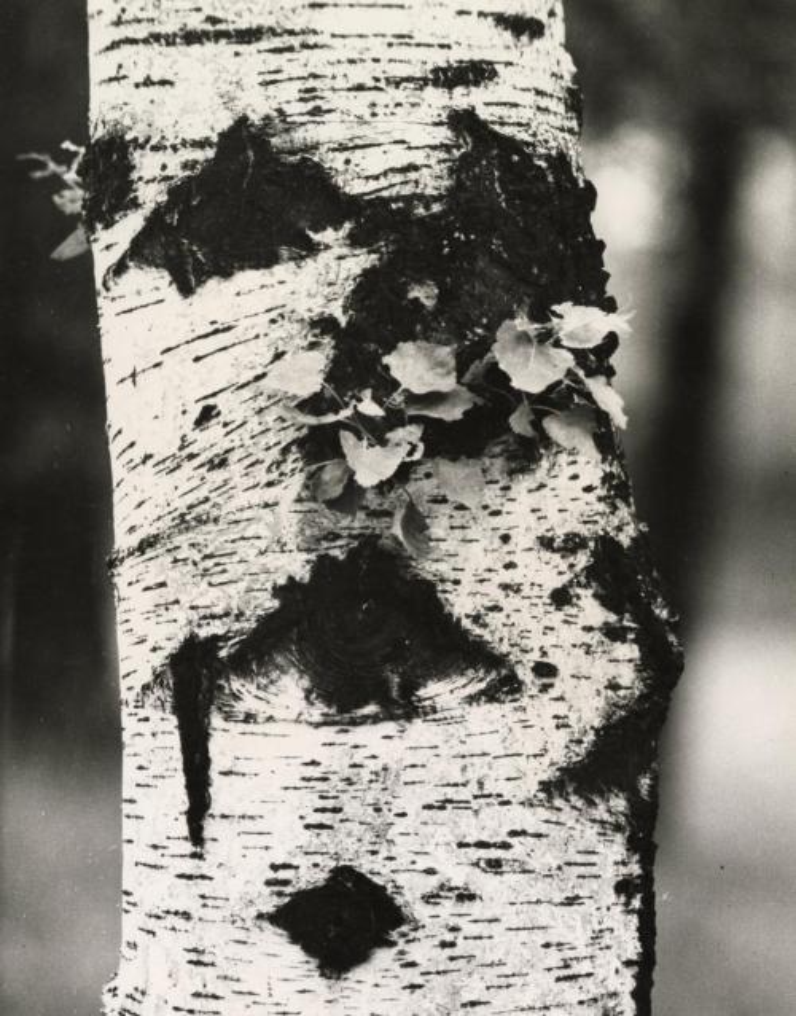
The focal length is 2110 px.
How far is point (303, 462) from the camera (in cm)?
120.6
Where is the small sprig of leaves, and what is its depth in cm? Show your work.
Position in the image: (448, 398)
Edges: (311, 465), (629, 332)
Span in pixels = √((629 − 311)² + (465 − 332)²) = 345 px
True span ≈ 19.5 cm
Distance = focal length × true span ÷ span in pixels = 2110 × 19.5 ÷ 345 = 119.3 cm
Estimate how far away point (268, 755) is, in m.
1.21
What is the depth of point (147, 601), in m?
1.26
